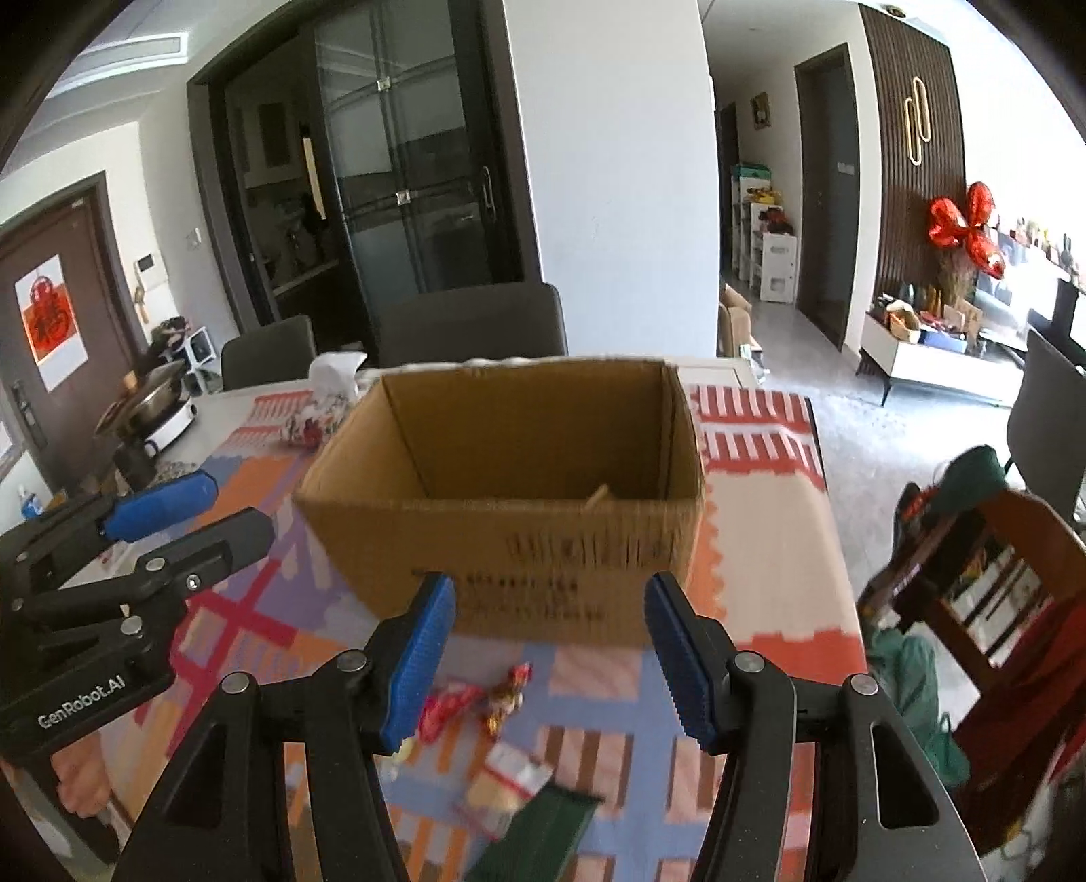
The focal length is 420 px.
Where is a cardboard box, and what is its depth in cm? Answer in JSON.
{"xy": [476, 475], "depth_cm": 37.6}
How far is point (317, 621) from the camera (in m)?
0.315
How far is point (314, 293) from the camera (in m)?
2.102
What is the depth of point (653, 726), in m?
0.227
